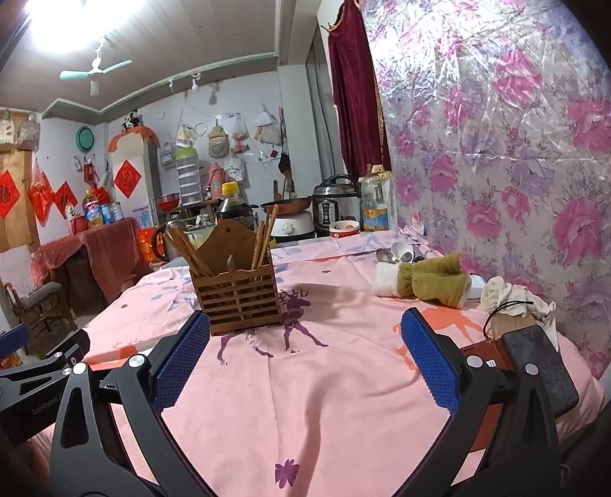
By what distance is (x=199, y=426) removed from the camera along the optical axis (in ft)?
0.635

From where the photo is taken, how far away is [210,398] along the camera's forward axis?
0.242m

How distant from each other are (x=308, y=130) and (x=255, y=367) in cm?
243.7

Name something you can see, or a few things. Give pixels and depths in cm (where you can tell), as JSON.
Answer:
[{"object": "slatted wooden utensil holder", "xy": [239, 298], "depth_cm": 38.7}, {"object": "crumpled cloth", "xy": [516, 296]}, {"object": "dark phone", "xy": [551, 360]}, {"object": "pink deer-print tablecloth", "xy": [328, 390], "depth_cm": 24.2}]

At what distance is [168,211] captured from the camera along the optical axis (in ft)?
6.818

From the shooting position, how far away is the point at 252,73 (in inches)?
85.77

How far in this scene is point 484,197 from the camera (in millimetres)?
401

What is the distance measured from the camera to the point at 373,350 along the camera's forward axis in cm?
29.8

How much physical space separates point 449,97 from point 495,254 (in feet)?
1.258

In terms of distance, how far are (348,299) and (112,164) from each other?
9.760ft

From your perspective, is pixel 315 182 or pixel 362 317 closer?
pixel 362 317

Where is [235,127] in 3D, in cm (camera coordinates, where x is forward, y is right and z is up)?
(235.8, -79.6, 132.7)

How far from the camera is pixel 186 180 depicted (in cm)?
210.8

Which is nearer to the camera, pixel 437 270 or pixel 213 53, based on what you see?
pixel 437 270

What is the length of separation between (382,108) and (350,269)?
59.5cm

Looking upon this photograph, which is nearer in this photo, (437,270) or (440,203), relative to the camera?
(437,270)

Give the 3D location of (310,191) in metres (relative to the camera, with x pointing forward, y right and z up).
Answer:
(2.474, 0.048, 0.566)

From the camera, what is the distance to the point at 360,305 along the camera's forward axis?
1.376ft
